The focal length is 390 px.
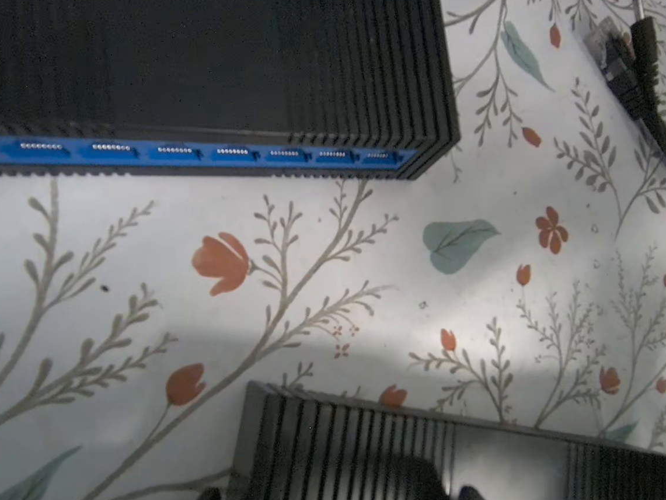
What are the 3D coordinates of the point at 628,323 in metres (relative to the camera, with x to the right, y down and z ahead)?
(0.125, 0.029, 0.162)

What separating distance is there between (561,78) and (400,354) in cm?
13.7

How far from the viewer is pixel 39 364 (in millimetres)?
94

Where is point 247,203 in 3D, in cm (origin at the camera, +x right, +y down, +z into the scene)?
(-2.5, -1.2, 11.9)

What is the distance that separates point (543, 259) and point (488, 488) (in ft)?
0.294

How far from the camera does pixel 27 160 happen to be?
95 millimetres

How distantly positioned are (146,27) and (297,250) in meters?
0.063

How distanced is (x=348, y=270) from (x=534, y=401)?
84 millimetres

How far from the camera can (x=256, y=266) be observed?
0.382ft

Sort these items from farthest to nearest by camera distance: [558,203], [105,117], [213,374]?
[558,203]
[213,374]
[105,117]

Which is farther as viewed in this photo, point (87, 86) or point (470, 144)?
point (470, 144)

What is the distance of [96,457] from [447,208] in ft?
0.417

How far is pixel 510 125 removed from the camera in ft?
0.528

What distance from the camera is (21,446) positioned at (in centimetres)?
9.0

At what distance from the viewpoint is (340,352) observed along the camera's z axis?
0.119 m

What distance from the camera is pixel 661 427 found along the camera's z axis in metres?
0.157

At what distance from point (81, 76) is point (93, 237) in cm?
3.7

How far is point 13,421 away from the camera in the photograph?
0.090 meters

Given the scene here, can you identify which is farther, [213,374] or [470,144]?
[470,144]

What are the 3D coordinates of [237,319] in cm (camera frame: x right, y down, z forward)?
(-2.7, 1.9, 11.1)

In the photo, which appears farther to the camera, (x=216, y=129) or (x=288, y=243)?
(x=288, y=243)

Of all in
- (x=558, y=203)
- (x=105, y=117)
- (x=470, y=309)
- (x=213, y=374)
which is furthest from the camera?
(x=558, y=203)

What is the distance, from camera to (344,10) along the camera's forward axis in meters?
0.111
